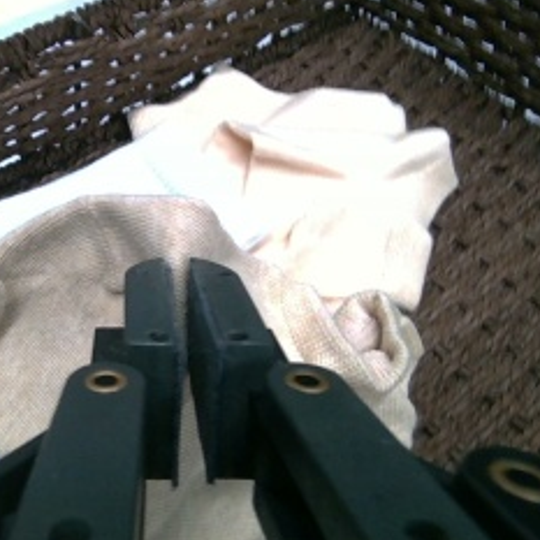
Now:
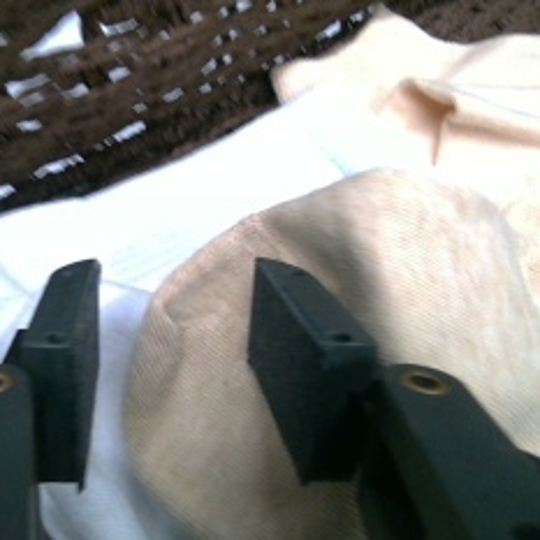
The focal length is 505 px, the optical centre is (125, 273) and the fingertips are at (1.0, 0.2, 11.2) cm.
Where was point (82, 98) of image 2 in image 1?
out of view
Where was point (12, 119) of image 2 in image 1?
out of view
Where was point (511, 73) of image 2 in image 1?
[308, 117]
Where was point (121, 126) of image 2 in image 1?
out of view
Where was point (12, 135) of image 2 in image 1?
out of view
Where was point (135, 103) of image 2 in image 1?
[8, 139]
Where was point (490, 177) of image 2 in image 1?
[285, 198]
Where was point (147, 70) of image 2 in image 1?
[2, 113]
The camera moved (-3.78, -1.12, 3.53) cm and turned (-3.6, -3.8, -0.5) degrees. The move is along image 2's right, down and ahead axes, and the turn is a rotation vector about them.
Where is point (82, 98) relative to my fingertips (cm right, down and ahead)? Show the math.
Match in image 1: out of view, so can't triangulate
Depth by eye ≈ 14.4 cm
Right of the camera = (x − centre x) × depth ÷ focal length = (82 − 125) × 14.4 ÷ 505 = -1.2 cm
Down from the camera = (y − centre y) × depth ÷ focal length = (98 − 273) × 14.4 ÷ 505 = -5.0 cm
Offset = (right, down, depth) − fingertips = (-1.2, -5.0, 14.4) − (1.0, 0.2, 11.2) = (-2.2, -5.2, 3.2) cm
Is that point where the fingertips would close? no
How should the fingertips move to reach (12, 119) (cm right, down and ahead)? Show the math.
Match in image 1: out of view, so can't triangulate
Depth by eye ≈ 13.8 cm
Right of the camera = (x − centre x) × depth ÷ focal length = (12 − 125) × 13.8 ÷ 505 = -3.1 cm
Down from the camera = (y − centre y) × depth ÷ focal length = (119 − 273) × 13.8 ÷ 505 = -4.2 cm
Offset = (right, down, depth) − fingertips = (-3.1, -4.2, 13.8) − (1.0, 0.2, 11.2) = (-4.1, -4.4, 2.6) cm
Is that point where the fingertips would close? no
